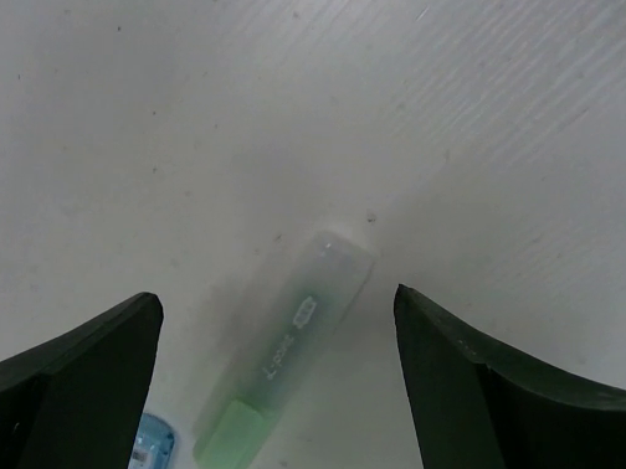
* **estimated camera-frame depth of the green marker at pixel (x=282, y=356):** 193 millimeters
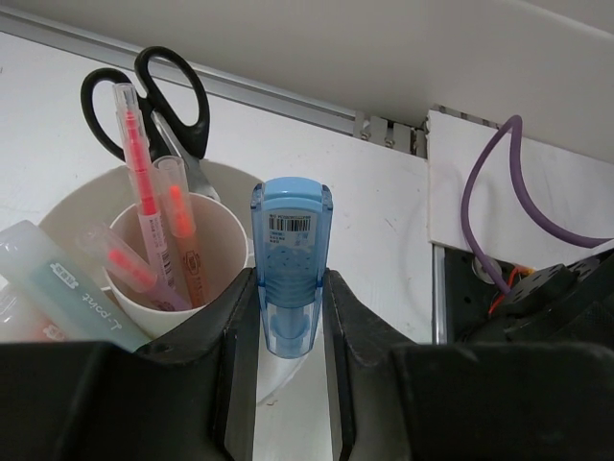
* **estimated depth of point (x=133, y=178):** 162 millimeters
